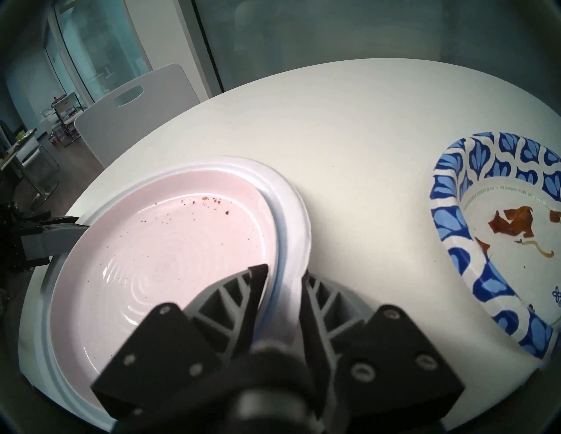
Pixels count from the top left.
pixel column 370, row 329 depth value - 0.064 metres.
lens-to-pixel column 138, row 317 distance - 0.133 metres.
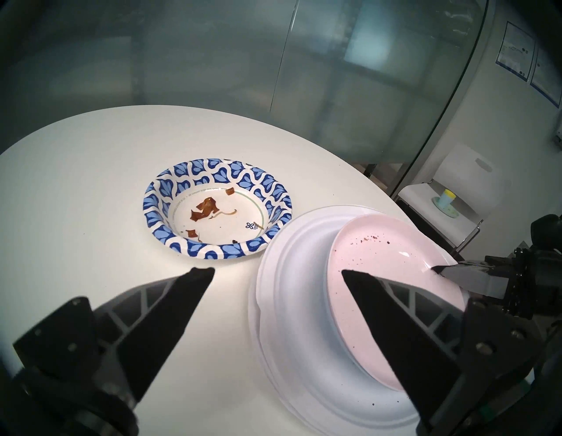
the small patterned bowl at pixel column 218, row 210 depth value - 0.302 metres.
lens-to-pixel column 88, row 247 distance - 0.209 metres.
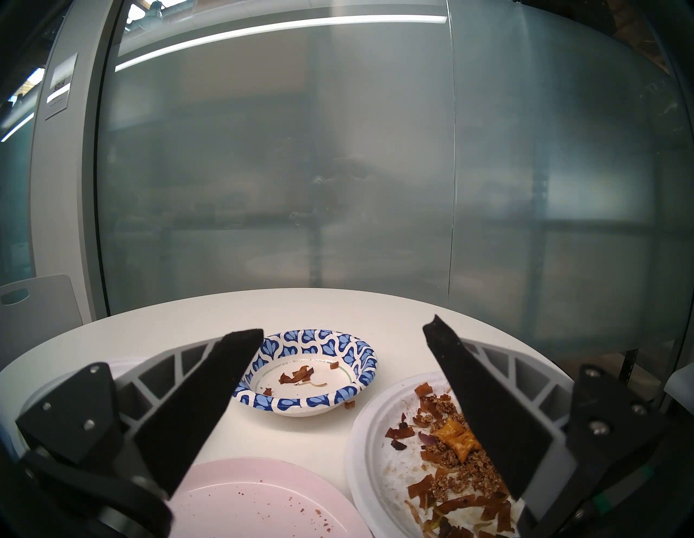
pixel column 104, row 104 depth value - 0.846 metres.
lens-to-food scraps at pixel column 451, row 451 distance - 0.209 metres.
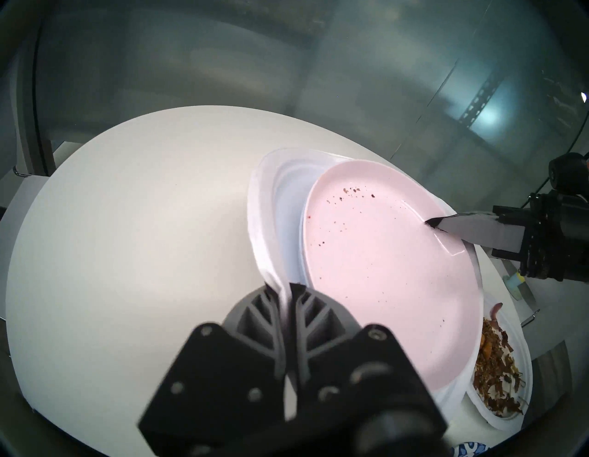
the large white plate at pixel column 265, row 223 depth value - 0.125 metres.
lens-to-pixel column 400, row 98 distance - 0.727 metres.
